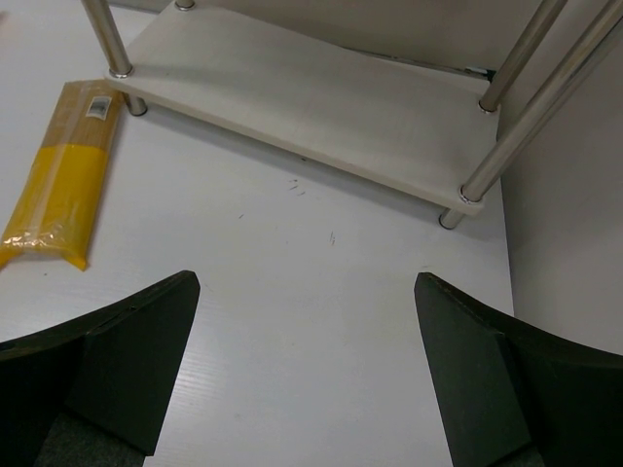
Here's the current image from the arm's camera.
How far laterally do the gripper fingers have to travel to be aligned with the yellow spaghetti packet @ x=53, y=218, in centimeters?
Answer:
29.4 cm to the left.
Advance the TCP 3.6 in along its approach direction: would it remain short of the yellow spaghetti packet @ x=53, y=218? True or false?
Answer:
True.
